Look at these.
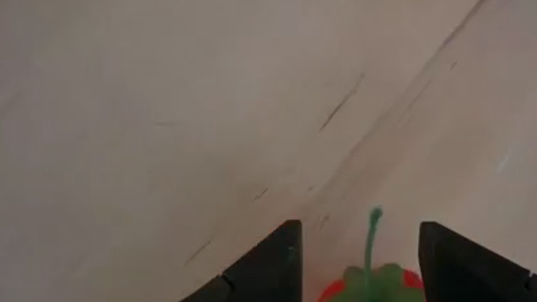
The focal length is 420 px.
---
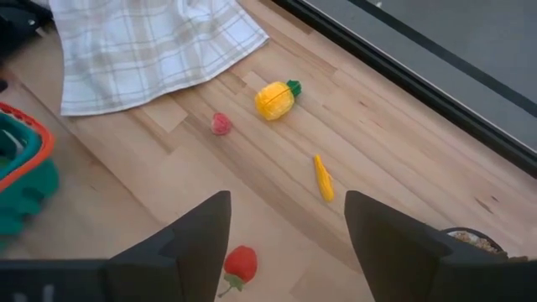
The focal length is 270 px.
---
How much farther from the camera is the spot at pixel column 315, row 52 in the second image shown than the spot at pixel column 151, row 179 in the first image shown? 0.309 metres
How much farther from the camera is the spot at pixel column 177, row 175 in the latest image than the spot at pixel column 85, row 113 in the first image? 0.241 metres
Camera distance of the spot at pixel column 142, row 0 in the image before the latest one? 0.146 metres
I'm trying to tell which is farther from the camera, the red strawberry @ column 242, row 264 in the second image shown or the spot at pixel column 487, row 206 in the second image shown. The spot at pixel column 487, row 206 in the second image shown
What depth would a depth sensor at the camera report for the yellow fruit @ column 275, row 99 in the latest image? 0.374 metres
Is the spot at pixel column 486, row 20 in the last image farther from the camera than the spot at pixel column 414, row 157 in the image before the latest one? Yes
